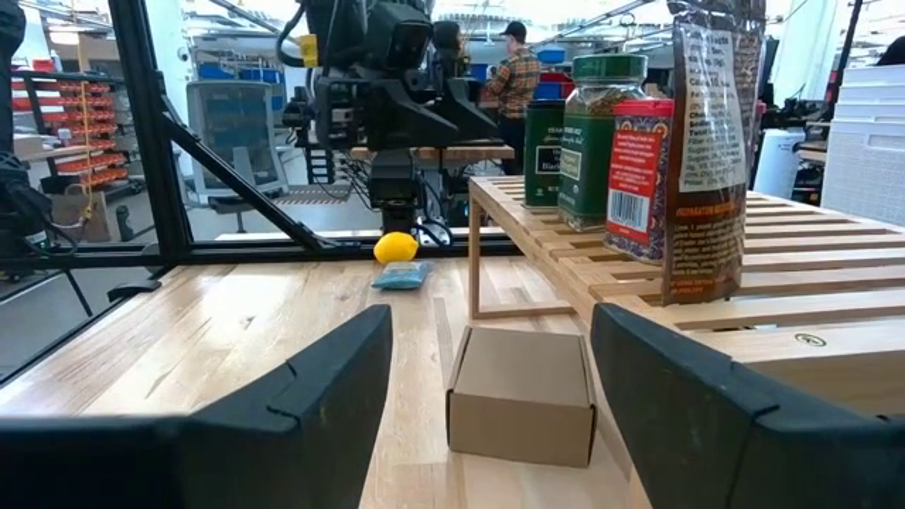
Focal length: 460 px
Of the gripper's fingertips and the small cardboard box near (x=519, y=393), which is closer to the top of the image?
the gripper's fingertips
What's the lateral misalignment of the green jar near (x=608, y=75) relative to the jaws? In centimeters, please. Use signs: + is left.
-8.1
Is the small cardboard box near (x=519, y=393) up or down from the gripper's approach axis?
down
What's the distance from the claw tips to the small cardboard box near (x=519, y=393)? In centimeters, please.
23.2
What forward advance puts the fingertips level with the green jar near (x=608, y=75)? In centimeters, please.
19.5
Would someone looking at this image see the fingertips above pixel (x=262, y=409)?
yes
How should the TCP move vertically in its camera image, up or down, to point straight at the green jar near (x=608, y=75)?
up
